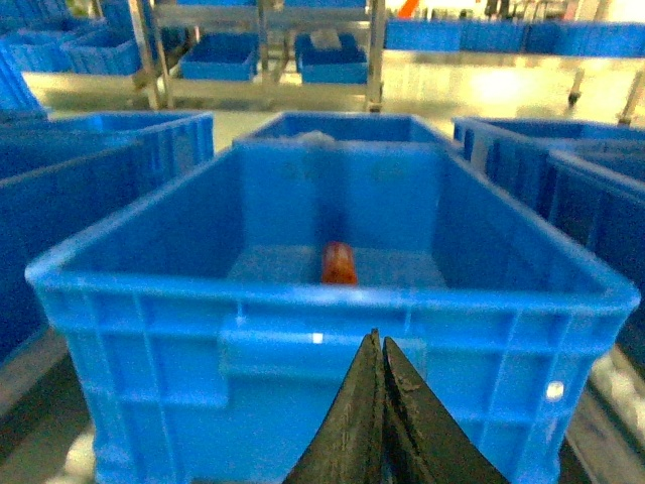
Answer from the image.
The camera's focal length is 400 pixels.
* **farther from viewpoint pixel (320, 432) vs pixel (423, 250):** Pixel (423, 250)
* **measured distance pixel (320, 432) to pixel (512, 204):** 0.330m
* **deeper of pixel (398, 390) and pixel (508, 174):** Pixel (508, 174)
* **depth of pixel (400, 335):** 0.201m
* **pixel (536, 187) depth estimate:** 0.608m
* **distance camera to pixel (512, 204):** 0.349m
